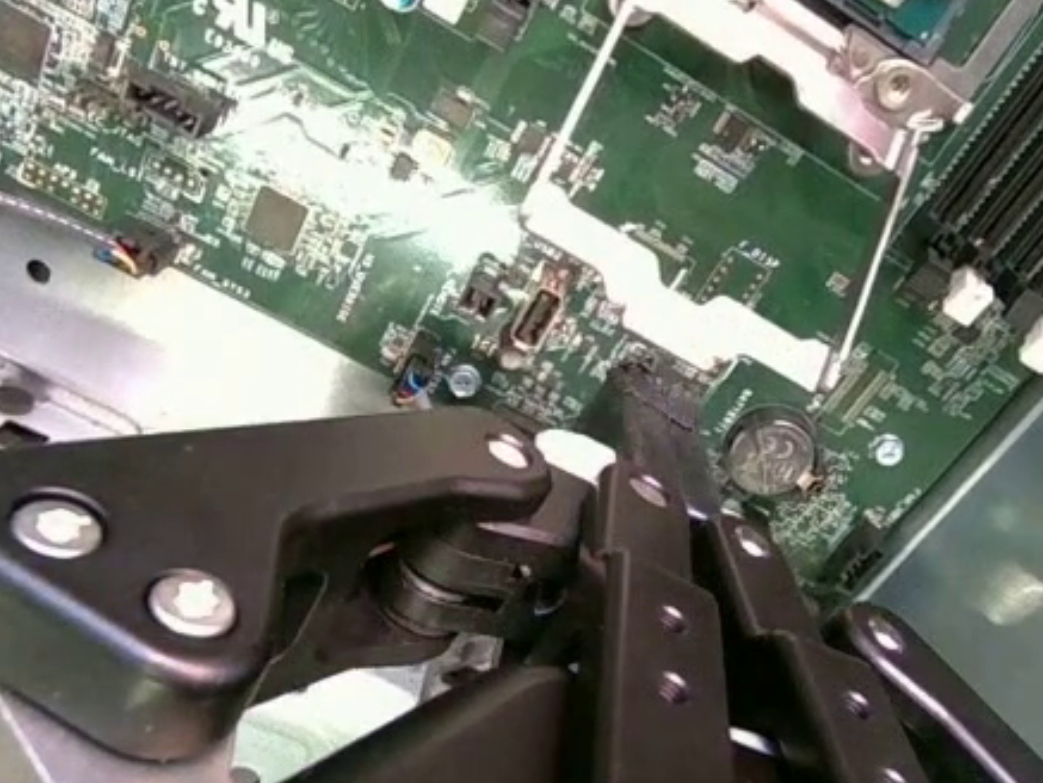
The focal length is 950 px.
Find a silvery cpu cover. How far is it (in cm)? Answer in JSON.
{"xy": [817, 44], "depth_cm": 17.5}
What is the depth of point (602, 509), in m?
0.116
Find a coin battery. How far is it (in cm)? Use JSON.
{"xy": [769, 452], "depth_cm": 22.0}
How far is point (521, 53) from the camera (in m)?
0.183
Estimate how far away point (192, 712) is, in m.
0.068
